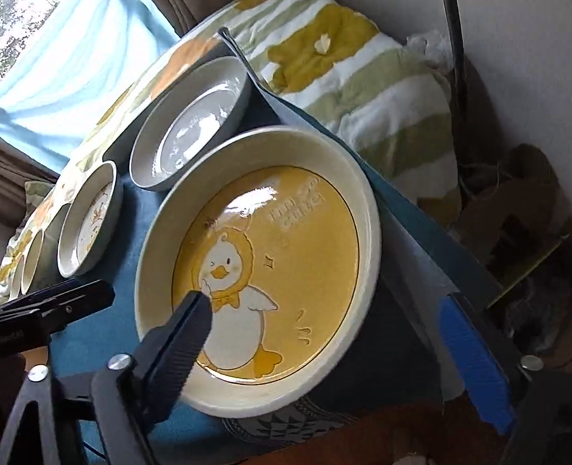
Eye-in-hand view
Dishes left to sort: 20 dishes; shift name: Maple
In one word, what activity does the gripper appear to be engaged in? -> Tidying
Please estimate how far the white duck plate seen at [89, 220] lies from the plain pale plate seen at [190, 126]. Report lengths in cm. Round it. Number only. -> 23
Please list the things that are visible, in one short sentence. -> Several plates, a blue surface, patterned bedding, a light blue cloth and parts of a dark gripper are visible.
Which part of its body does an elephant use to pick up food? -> Its trunk
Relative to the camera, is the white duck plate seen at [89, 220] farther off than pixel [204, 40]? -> No
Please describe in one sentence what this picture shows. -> A dark gripper is positioned near a yellow-centred plate with a cartoon bird on it, with other dishes on a blue surface beside patterned bedding.
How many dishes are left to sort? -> 20 dishes
